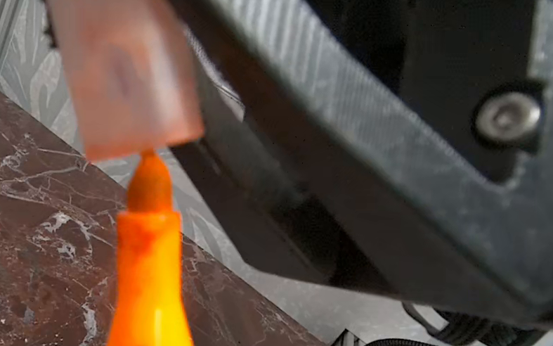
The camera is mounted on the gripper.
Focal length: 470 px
Depth-wise, of the spot at pixel (495,128) and the spot at pixel (28,268), the nearer is the spot at pixel (495,128).
The estimated distance from the spot at pixel (329,159) to the spot at pixel (28,268) is 17 in.
How much farther the spot at pixel (8,53) is than the spot at pixel (329,159) from the camera: 28 in.
The nearer to the camera, of the spot at pixel (398,274) and the spot at pixel (29,93), is the spot at pixel (398,274).
The 3D distance between the spot at pixel (29,93) and the spot at pixel (322,73) comes to 33 in.
